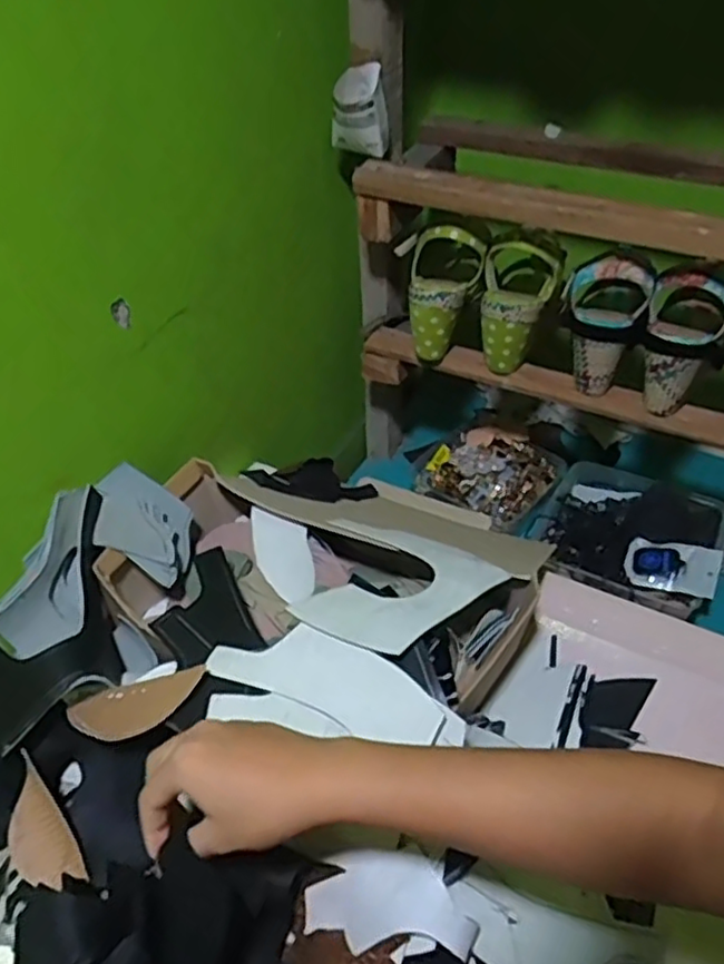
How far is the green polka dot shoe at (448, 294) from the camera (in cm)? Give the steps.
Edge pixels: (457, 224), (428, 364)
Actual span parallel to the image plane ≈ 15.4 cm
Span in the image = sqrt((457 - 428)^2 + (364 - 224)^2) = 143 px
Focal length ≈ 740 px
Distance from the camera = focal length * actual span / span in the image = 740 * 15.4 / 143 = 79.7 cm
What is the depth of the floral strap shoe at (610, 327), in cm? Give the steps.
Edge pixels: (637, 256), (579, 391)
Actual span parallel to the image plane ≈ 15.1 cm
Span in the image = sqrt((637 - 579)^2 + (391 - 256)^2) = 147 px
Distance from the camera = focal length * actual span / span in the image = 740 * 15.1 / 147 = 76.0 cm
